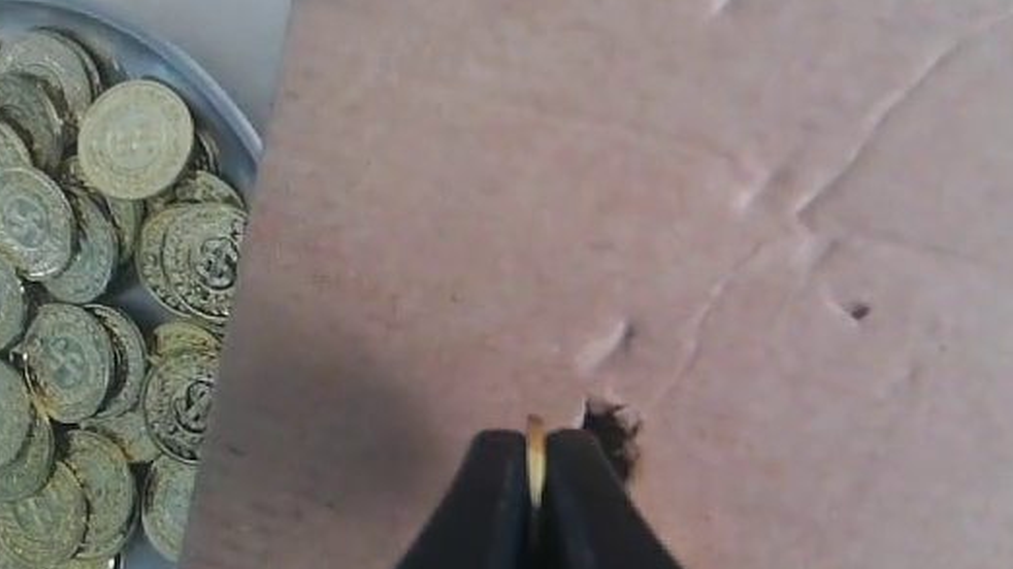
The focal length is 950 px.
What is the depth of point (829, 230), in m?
0.134
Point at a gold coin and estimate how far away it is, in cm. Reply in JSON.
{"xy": [136, 129], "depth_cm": 26.9}
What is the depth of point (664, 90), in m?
0.139
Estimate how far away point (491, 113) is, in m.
0.145
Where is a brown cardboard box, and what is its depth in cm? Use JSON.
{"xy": [767, 162], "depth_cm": 13.6}
